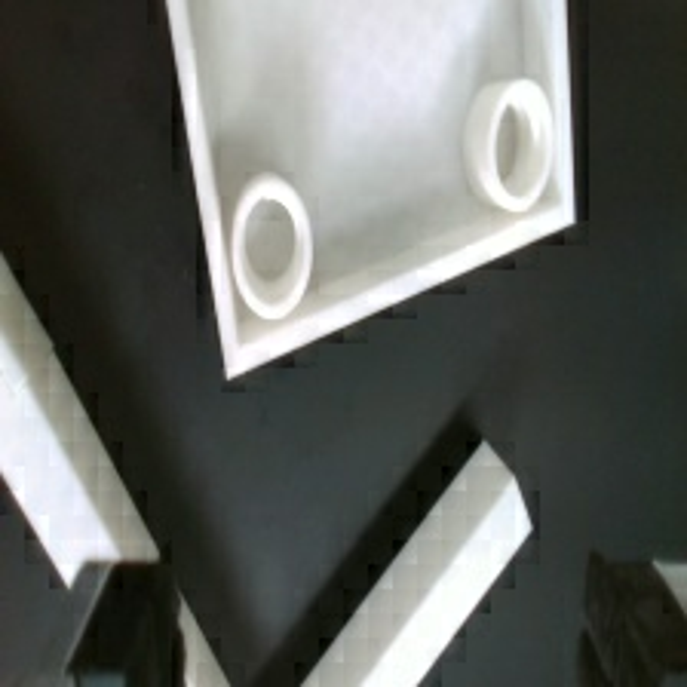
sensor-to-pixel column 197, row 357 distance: 0.224 meters
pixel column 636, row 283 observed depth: 0.278 meters
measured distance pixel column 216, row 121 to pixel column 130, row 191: 0.041 meters
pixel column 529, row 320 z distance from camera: 0.264 meters
